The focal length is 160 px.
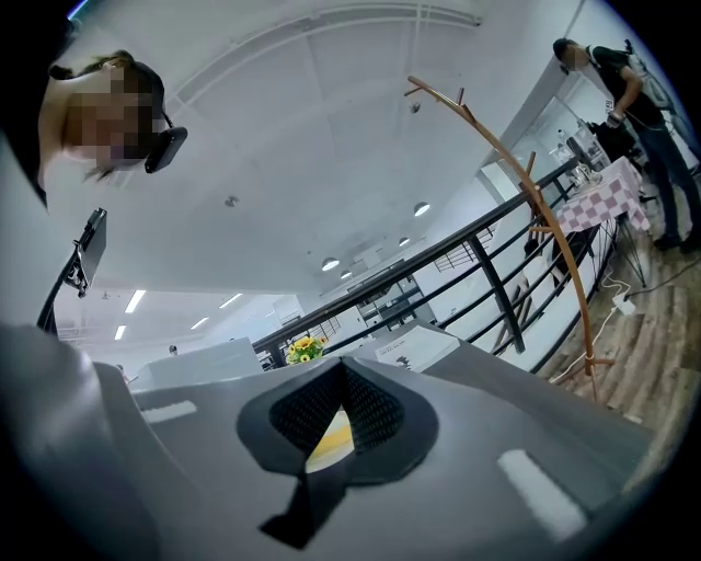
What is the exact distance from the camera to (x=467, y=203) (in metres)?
3.730

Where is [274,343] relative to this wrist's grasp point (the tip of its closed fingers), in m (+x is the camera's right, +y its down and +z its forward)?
(-0.433, 0.354, 0.829)

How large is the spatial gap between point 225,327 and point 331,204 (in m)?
5.193

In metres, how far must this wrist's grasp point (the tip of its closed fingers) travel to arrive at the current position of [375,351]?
0.527

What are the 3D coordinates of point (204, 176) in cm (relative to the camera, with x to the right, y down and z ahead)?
(-211.9, -150.0, 180.1)

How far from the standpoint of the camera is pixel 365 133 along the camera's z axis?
97.05 inches

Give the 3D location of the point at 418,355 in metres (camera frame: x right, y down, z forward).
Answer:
(0.176, 0.190, 0.362)

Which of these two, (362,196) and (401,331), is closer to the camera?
(401,331)

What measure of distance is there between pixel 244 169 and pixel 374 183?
286.2 cm

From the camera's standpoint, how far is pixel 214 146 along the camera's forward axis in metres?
1.536

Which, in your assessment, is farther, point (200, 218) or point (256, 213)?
point (256, 213)

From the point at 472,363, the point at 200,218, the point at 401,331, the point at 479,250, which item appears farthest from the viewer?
the point at 200,218

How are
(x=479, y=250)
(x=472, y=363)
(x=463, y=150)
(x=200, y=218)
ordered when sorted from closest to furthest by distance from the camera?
(x=472, y=363) < (x=479, y=250) < (x=200, y=218) < (x=463, y=150)

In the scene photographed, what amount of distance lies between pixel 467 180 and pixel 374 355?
501.9 centimetres

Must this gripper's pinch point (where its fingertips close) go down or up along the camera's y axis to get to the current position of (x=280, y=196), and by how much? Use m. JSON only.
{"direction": "up", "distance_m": 1.618}

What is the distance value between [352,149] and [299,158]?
103.0 centimetres

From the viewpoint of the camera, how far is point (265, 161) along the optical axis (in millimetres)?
2186

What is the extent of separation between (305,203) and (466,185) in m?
4.174

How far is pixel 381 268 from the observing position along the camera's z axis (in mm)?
7026

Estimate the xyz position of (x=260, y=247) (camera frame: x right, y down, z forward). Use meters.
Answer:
(-2.083, -0.730, 3.741)

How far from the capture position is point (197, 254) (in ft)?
6.862

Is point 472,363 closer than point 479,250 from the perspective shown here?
Yes

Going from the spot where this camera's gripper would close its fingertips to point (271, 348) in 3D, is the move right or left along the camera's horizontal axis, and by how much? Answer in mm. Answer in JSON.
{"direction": "left", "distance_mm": 466}

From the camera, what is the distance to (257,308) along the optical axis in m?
5.307

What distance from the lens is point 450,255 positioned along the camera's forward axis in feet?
17.870

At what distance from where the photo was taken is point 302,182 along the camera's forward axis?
2901 mm

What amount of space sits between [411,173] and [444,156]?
93.3cm
